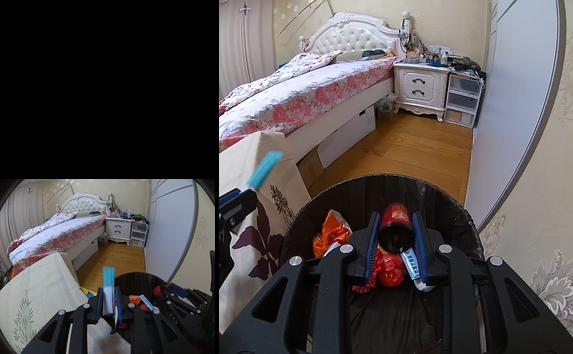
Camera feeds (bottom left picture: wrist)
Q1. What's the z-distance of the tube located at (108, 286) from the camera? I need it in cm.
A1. approximately 12.0 centimeters

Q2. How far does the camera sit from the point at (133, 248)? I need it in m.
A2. approximately 1.600 meters

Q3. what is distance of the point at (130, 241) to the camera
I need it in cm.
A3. approximately 164.1 centimeters

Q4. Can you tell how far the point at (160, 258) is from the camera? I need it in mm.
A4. approximately 612 millimeters

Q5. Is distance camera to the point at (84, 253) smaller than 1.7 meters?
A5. yes

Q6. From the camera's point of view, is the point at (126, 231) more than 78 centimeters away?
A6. yes

